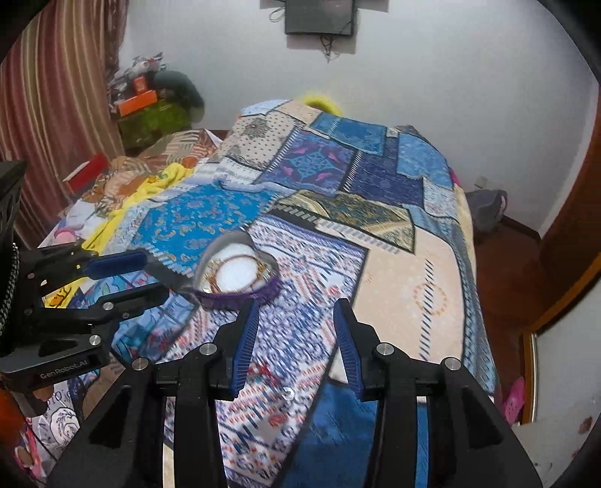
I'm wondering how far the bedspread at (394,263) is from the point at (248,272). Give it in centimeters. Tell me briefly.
Looks like 20.3 cm.
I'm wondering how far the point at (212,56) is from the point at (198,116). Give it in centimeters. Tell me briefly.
Looks like 52.9 cm.
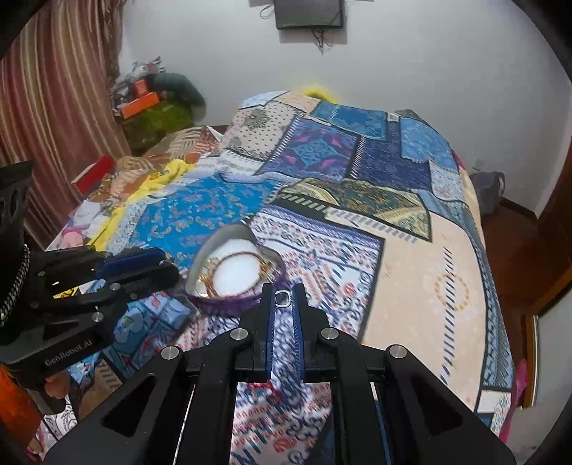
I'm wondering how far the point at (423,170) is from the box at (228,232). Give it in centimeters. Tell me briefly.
Looks like 51.3 cm.
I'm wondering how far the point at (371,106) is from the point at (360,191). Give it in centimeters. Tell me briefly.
Looks like 114.7 cm.
